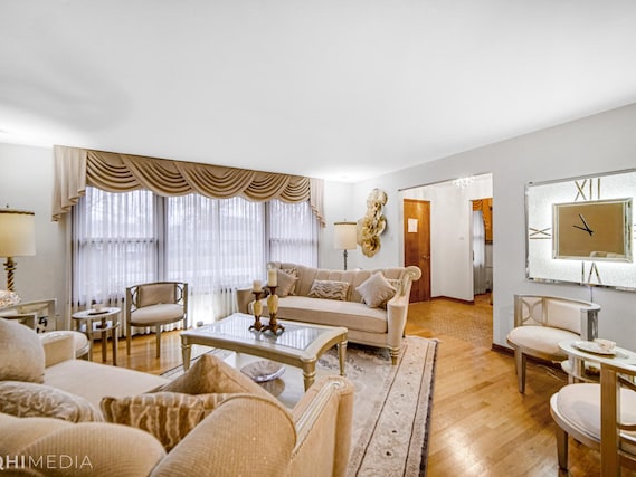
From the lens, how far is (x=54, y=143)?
10.4 feet

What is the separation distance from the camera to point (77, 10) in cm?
136

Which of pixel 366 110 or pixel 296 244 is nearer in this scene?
pixel 366 110

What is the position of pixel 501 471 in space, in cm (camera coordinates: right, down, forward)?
(98, 124, 147)

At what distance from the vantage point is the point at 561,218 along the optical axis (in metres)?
2.62

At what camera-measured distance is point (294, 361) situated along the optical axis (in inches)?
77.3

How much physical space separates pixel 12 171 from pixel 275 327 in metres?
3.48

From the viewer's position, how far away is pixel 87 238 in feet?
11.2

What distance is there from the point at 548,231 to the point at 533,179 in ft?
1.82

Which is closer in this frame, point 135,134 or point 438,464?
point 438,464

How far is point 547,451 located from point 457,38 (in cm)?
242

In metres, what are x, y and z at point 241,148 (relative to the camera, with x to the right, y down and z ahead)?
(-0.92, -1.10, 3.39)

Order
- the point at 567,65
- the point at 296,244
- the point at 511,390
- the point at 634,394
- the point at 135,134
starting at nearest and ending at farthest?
the point at 634,394 < the point at 567,65 < the point at 511,390 < the point at 135,134 < the point at 296,244

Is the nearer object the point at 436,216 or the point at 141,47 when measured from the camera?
the point at 141,47

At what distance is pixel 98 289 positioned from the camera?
11.3 ft

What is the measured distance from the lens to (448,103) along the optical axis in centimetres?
227

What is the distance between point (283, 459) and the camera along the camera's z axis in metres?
0.60

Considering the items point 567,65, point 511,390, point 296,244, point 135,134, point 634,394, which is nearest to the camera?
point 634,394

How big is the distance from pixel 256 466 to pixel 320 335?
6.04ft

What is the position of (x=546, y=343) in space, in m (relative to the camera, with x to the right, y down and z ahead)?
(1.75, 0.81, 2.11)

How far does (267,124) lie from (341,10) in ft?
4.92

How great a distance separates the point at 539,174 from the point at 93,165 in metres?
4.96

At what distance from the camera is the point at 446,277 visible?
584 centimetres
